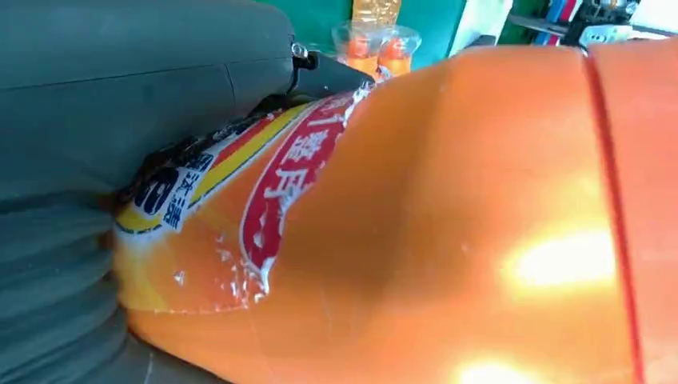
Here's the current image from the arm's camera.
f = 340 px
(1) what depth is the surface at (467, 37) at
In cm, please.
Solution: Approximately 93.8 cm
